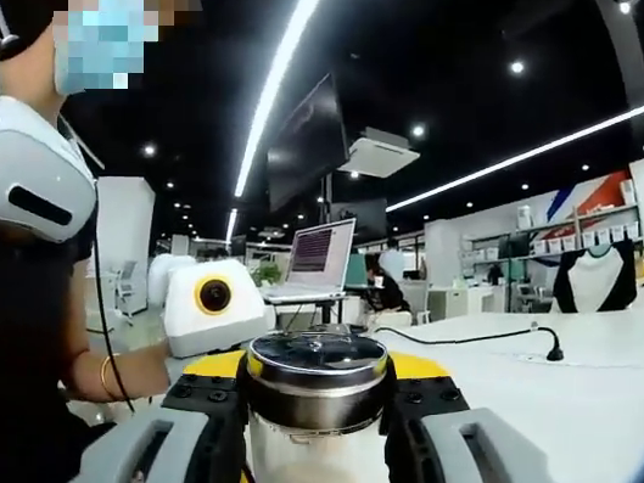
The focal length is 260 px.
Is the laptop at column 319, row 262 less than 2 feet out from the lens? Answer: No.
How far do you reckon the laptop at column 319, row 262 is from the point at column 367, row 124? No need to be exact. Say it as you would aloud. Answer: Nine feet.
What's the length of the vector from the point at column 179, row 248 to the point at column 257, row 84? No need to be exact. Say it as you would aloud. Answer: Fourteen feet.
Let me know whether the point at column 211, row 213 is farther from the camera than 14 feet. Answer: Yes.
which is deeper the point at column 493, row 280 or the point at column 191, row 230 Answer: The point at column 191, row 230.
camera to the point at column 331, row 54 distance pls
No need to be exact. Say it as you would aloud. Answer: Seven feet.
